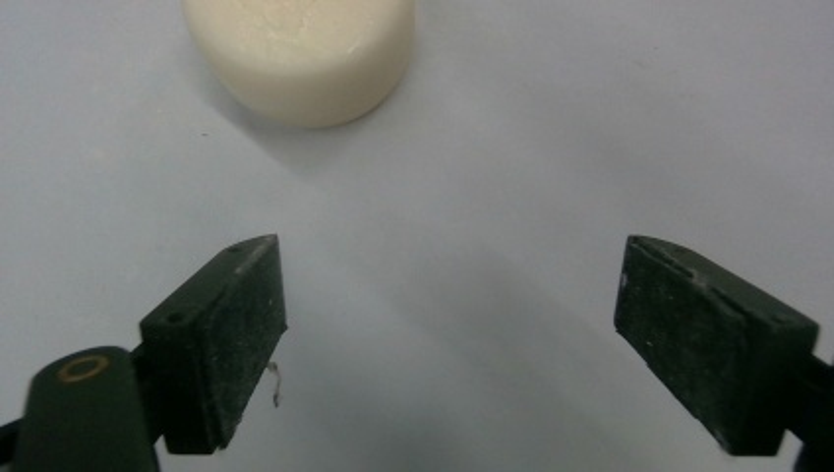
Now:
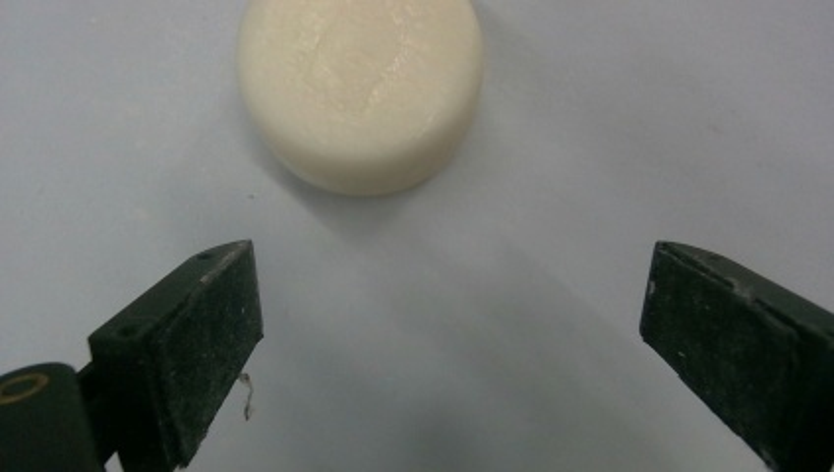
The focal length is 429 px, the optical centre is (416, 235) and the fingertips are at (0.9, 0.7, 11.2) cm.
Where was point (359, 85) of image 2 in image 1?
[294, 6]
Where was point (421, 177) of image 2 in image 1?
[362, 106]
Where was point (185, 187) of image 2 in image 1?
[142, 128]
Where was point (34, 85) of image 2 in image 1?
out of view
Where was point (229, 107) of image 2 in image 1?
[182, 51]
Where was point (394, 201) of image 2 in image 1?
[339, 137]
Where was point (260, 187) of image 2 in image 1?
[213, 126]
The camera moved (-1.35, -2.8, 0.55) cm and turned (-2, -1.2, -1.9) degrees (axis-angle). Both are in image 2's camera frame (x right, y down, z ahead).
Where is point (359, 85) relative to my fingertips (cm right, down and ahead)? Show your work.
Match in image 1: (294, 6)
Lens distortion: small
Corrected for the turn = (294, 6) rotated by (2, 1.2, 1.9) degrees = (309, -16)
Parallax in y = -16 - 85 = -101 px
Pixels from centre = -16 - 235 = -251 px
Depth = (focal length · move down - pixels from centre · move ahead) / parallax = (429 · (-2.8) - (-251) · 0.55) / (-101) = (-1201.2 - (-138.05)) / (-101) = -1063.15 / (-101) = 10.5 cm
Right of the camera = (x - centre x) · depth / focal length = (359 - 416) · 10.5 / 429 = -1.4 cm
Down from the camera = (y - centre y) · depth / focal length = (85 - 235) · 10.5 / 429 = -3.7 cm
Offset = (right, down, depth) - fingertips = (-1.4, -3.7, 10.5) - (0.9, 0.7, 11.2) = (-2.3, -4.4, -0.7) cm
If I closed now, would that point be between the fingertips? no
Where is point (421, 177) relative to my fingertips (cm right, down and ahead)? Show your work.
Match in image 1: (362, 106)
Lens distortion: small
Corrected for the turn = (362, 106) rotated by (2, 1.2, 1.9) degrees = (375, 88)
Parallax in y = 88 - 177 = -89 px
Pixels from centre = 88 - 235 = -147 px
Depth = (focal length · move down - pixels from centre · move ahead) / parallax = (429 · (-2.8) - (-147) · 0.55) / (-89) = (-1201.2 - (-80.85)) / (-89) = -1120.35 / (-89) = 12.6 cm
Right of the camera = (x - centre x) · depth / focal length = (421 - 416) · 12.6 / 429 = 0.1 cm
Down from the camera = (y - centre y) · depth / focal length = (177 - 235) · 12.6 / 429 = -1.7 cm
Offset = (right, down, depth) - fingertips = (0.1, -1.7, 12.6) - (0.9, 0.7, 11.2) = (-0.8, -2.4, 1.4) cm
If I closed now, would that point be between the fingertips? no
